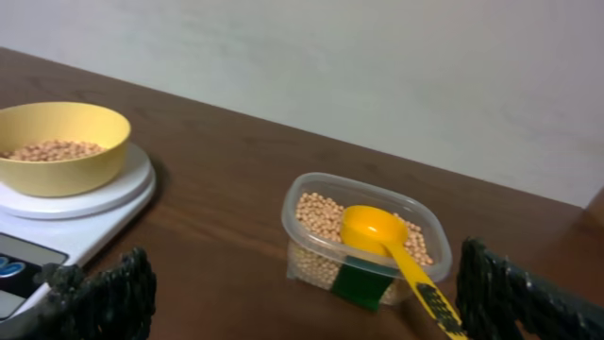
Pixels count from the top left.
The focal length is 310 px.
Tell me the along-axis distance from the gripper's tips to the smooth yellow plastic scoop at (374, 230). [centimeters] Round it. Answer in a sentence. Measured along the approach axis, the fingertips are short of the smooth yellow plastic scoop at (374, 230) by 17cm.
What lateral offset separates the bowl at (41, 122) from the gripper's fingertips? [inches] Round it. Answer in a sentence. I need to move sideways to line up with the bowl at (41, 122), and the move is 10in left.
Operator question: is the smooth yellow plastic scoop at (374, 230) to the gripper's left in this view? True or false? false
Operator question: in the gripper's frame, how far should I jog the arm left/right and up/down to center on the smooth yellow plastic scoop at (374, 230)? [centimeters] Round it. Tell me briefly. Move 7cm right and 11cm down.
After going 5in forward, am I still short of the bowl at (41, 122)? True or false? true
